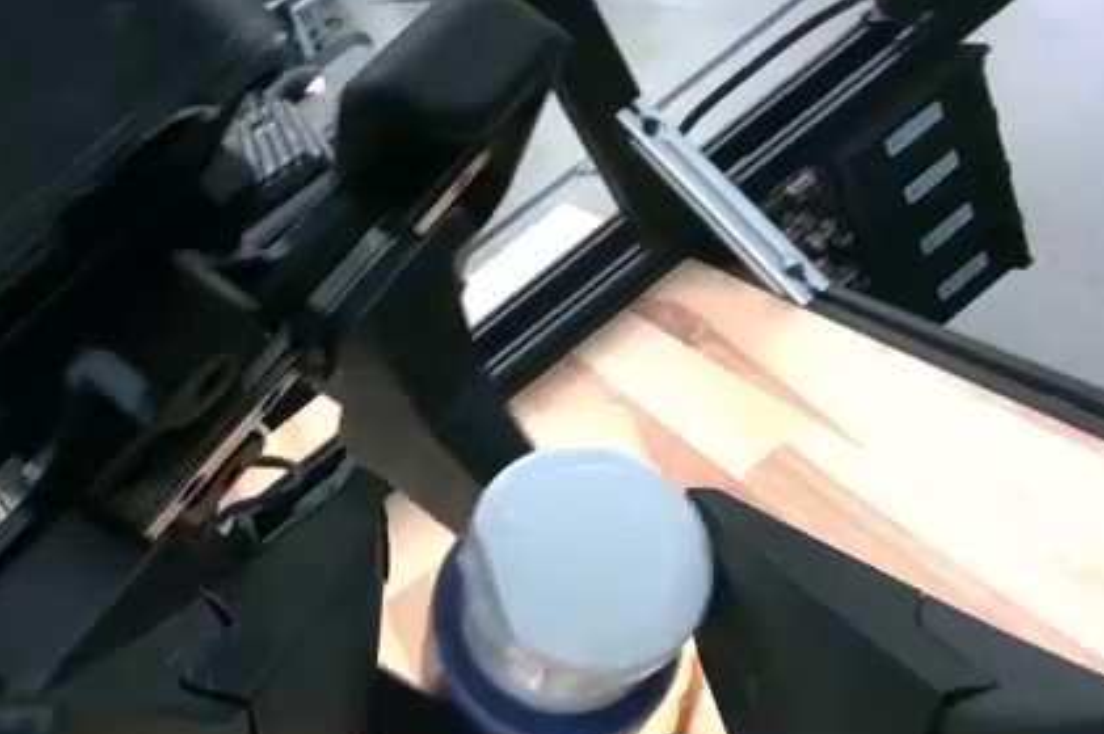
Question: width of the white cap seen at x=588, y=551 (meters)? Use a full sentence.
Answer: The true width of the white cap seen at x=588, y=551 is 0.026 meters.

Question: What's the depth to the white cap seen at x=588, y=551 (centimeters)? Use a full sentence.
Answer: From the viewpoint of this photo, the white cap seen at x=588, y=551 is 9.1 centimeters away.

